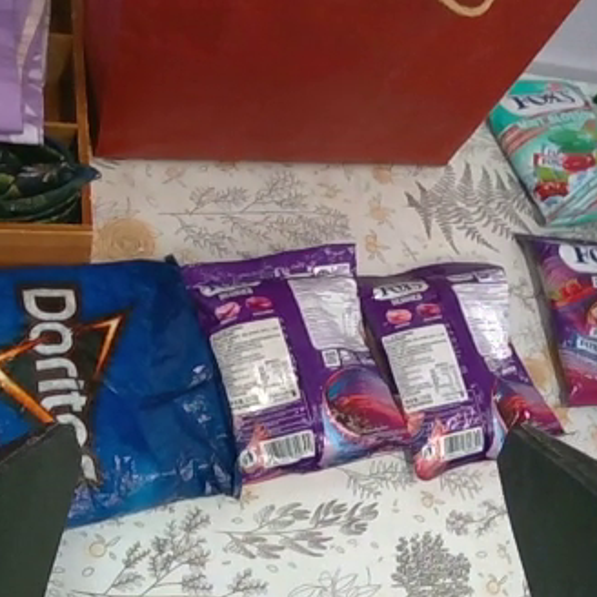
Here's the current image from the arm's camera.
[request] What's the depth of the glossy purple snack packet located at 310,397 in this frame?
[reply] 47.0 centimeters, roughly.
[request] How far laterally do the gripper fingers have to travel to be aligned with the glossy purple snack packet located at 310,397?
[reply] Something like 0.8 centimeters to the right.
